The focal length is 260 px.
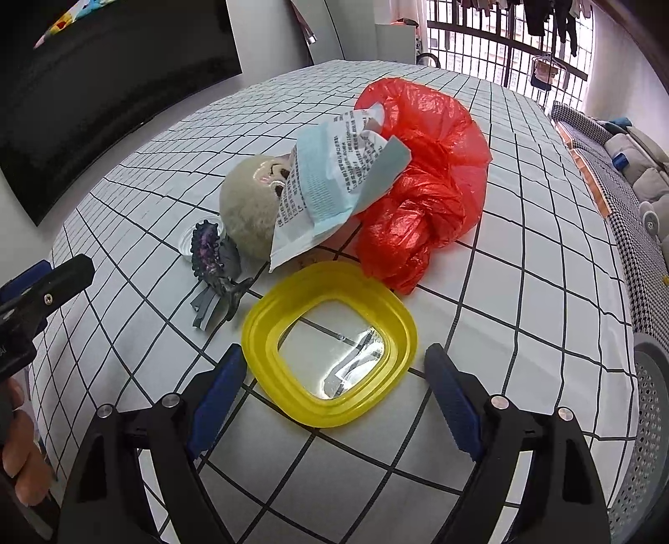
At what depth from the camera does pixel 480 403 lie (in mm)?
69

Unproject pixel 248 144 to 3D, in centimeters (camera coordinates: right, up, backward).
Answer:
(-11.1, 17.8, -27.7)

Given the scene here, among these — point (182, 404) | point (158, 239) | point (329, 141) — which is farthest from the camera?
point (158, 239)

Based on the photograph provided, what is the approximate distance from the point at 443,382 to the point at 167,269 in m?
0.197

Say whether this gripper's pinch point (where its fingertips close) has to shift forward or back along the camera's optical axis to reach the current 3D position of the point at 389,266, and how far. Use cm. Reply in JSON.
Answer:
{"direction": "back", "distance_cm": 2.1}

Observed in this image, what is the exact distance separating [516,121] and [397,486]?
53.5 centimetres

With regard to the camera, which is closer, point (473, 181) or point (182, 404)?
point (182, 404)

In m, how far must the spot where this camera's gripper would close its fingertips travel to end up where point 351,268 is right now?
0.046

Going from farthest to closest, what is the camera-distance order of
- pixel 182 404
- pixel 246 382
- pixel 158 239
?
1. pixel 158 239
2. pixel 246 382
3. pixel 182 404

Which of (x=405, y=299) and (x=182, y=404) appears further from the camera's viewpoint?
(x=405, y=299)

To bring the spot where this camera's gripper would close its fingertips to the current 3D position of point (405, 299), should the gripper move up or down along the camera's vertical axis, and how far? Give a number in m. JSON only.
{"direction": "up", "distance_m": 0.029}

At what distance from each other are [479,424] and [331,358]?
77mm

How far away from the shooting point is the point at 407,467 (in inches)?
3.52

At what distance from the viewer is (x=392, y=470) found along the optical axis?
0.295ft

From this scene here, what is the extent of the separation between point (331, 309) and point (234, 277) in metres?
0.063

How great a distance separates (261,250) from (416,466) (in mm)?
128

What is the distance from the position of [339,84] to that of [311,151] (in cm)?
51.5

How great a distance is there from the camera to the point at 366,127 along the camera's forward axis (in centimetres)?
10.0

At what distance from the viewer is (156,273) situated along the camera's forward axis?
168 millimetres

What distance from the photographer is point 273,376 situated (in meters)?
0.109

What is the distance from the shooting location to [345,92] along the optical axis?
38.7cm

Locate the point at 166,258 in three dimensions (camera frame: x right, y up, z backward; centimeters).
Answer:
(-13.9, 2.2, -17.6)

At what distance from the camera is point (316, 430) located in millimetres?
104

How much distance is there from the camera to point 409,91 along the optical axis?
4.79 inches

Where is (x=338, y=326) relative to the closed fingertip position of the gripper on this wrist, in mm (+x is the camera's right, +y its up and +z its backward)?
(0, 15, -3)

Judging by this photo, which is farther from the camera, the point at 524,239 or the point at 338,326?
the point at 524,239

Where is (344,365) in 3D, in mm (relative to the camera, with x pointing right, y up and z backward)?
(4, -39, -120)
